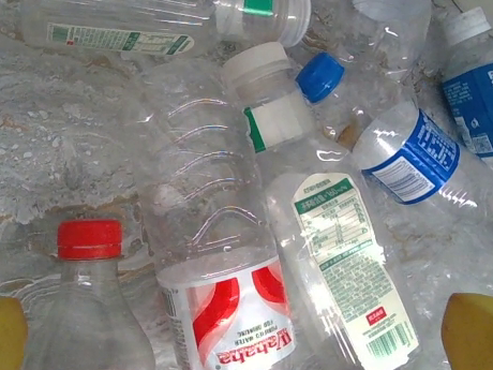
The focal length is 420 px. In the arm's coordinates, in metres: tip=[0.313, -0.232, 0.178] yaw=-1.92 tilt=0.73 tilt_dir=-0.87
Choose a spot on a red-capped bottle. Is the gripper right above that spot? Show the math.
Red-capped bottle: pixel (92, 333)
Spot straight below the gripper: (118, 267)
Gap right in the picture ≈ -0.017 m
Gap up in the picture ≈ -0.025 m
Picture right, in the arm's axes = (cos(yaw), sin(yaw)) = (cos(-1.92), sin(-1.92)) = (-0.342, -0.940)
Picture up, in the arm's axes = (-sin(yaw), cos(yaw)) = (0.940, -0.342)
Move = gap right × picture right + gap up × picture up = -0.017 × (-0.342, -0.940) + (-0.025) × (0.940, -0.342) = (-0.018, 0.025) m
Target = tip + move = (0.313, -0.232) + (-0.018, 0.025) = (0.295, -0.207) m
Length of the move = √((-0.018)² + 0.025²) = 0.031 m
Lined up (within 0.02 m)? 0.031 ≥ 0.02, so no
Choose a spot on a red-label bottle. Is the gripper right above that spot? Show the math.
Red-label bottle: pixel (210, 267)
Spot straight below the gripper: (118, 267)
Gap right in the picture ≈ 0.033 m
Gap up in the picture ≈ 0.002 m
Picture right, in the arm's axes = (cos(yaw), sin(yaw)) = (cos(-1.92), sin(-1.92)) = (-0.342, -0.940)
Picture up, in the arm's axes = (-sin(yaw), cos(yaw)) = (0.940, -0.342)
Move = gap right × picture right + gap up × picture up = 0.033 × (-0.342, -0.940) + 0.002 × (0.940, -0.342) = (-0.009, -0.032) m
Target = tip + move = (0.313, -0.232) + (-0.009, -0.032) = (0.304, -0.264) m
Length of the move = √((-0.009)² + (-0.032)²) = 0.033 m
Lined up (within 0.02 m)? 0.033 ≥ 0.02, so no
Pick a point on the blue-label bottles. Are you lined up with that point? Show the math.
Blue-label bottles: pixel (408, 156)
Spot straight below the gripper: (118, 267)
Gap right in the picture ≈ 0.167 m
Gap up in the picture ≈ 0.066 m
Picture right, in the arm's axes = (cos(yaw), sin(yaw)) = (cos(-1.92), sin(-1.92)) = (-0.342, -0.940)
Picture up, in the arm's axes = (-sin(yaw), cos(yaw)) = (0.940, -0.342)
Move = gap right × picture right + gap up × picture up = 0.167 × (-0.342, -0.940) + 0.066 × (0.940, -0.342) = (0.005, -0.180) m
Target = tip + move = (0.313, -0.232) + (0.005, -0.180) = (0.318, -0.412) m
Length of the move = √(0.005² + (-0.180)²) = 0.180 m
Lined up (within 0.02 m)? 0.180 ≥ 0.02, so no
